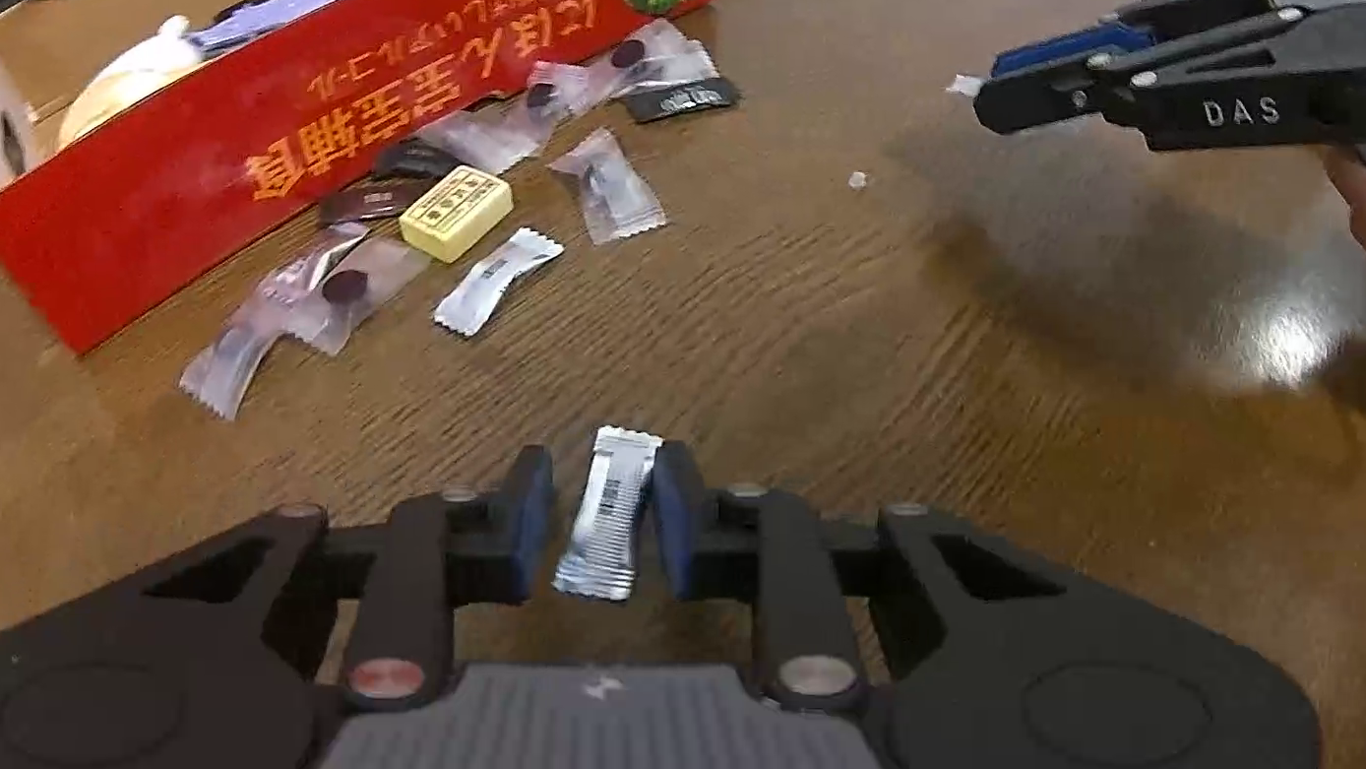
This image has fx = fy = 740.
How far does the yellow block candy extend at its longest? Tell me briefly.
At full length, the yellow block candy measures close to 1.4 inches.
Please tell me the depth of the yellow block candy as seen from the camera. Tell me briefly.
The range from the camera to the yellow block candy is 8.8 inches.
Tell me how far into the scene the red cardboard box sits, measured from the camera. Tell me briefly.
Seen from the camera, the red cardboard box lies at a depth of 7.4 inches.
